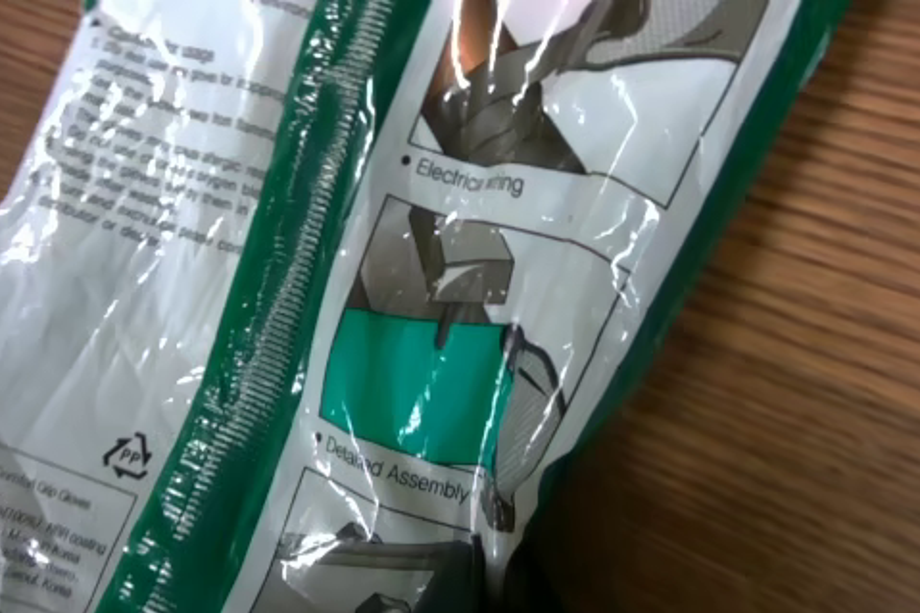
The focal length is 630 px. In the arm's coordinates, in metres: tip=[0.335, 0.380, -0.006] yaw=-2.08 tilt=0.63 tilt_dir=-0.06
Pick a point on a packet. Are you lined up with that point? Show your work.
Packet: pixel (356, 227)
Where the gripper would land if lowered vertically: (502, 565)
Gap right in the picture ≈ -0.018 m
Gap up in the picture ≈ 0.052 m
Picture right, in the arm's axes = (cos(yaw), sin(yaw)) = (cos(-2.08), sin(-2.08)) = (-0.487, -0.873)
Picture up, in the arm's axes = (-sin(yaw), cos(yaw)) = (0.873, -0.487)
Move = gap right × picture right + gap up × picture up = -0.018 × (-0.487, -0.873) + 0.052 × (0.873, -0.487) = (0.054, -0.010) m
Goal = tip + move = (0.335, 0.380) + (0.054, -0.010) = (0.389, 0.370) m
Distance to move = √(0.054² + (-0.010)²) = 0.055 m
Lined up (within 0.02 m)? 0.055 ≥ 0.02, so no
